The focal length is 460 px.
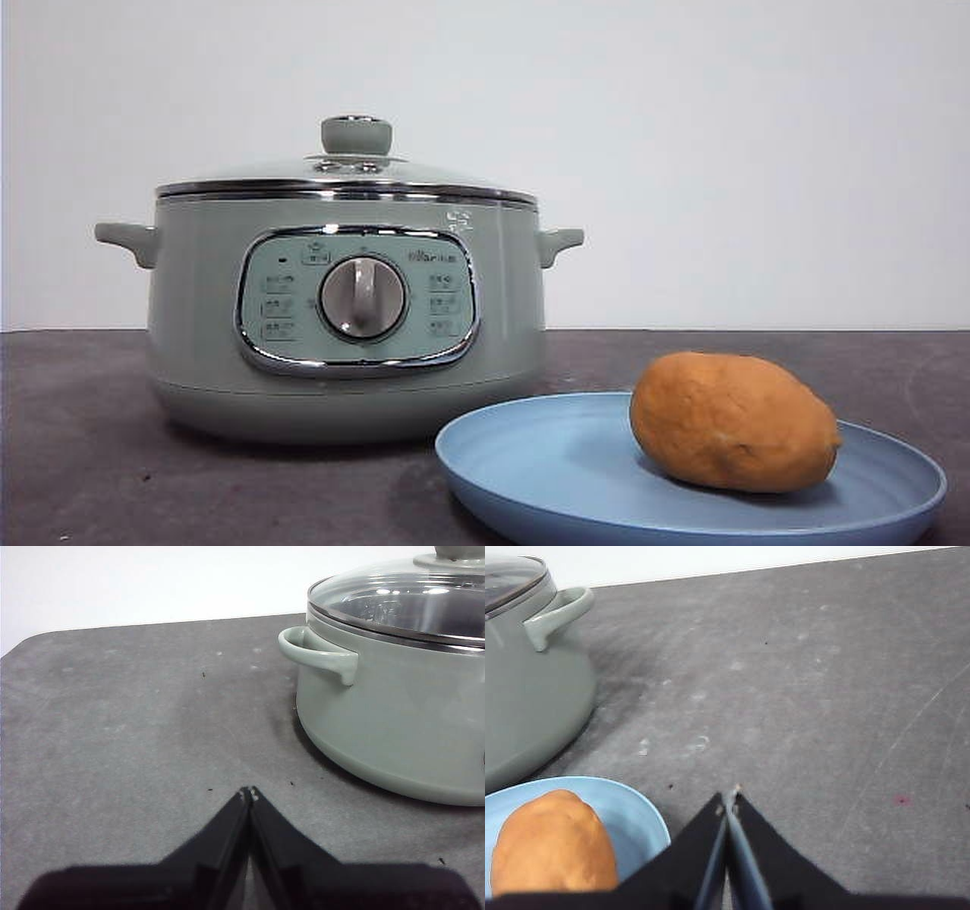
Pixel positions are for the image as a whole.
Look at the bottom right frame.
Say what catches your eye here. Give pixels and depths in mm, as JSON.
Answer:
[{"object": "potato", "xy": [553, 844], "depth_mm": 225}]

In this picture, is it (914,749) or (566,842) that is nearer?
(566,842)

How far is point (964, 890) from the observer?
9.03 inches

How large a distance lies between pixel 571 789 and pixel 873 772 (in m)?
0.208

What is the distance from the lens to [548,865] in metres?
0.218

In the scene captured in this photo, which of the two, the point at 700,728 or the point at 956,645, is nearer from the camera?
the point at 700,728

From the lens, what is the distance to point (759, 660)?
1.552 ft

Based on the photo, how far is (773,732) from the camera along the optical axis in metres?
0.365

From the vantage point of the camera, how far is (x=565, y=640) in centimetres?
36.2

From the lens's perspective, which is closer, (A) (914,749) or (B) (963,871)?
(B) (963,871)

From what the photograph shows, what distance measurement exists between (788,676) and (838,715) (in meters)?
0.085

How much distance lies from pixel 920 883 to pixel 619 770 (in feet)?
0.750

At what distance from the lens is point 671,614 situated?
25.12 inches

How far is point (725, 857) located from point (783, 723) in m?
0.263

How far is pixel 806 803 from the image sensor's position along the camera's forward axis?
11.68 inches

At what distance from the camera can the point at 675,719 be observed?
1.350 ft

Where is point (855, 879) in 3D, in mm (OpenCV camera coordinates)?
(68, 80, 246)

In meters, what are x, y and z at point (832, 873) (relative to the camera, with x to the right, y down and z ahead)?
(0.057, 0.079, 0.251)
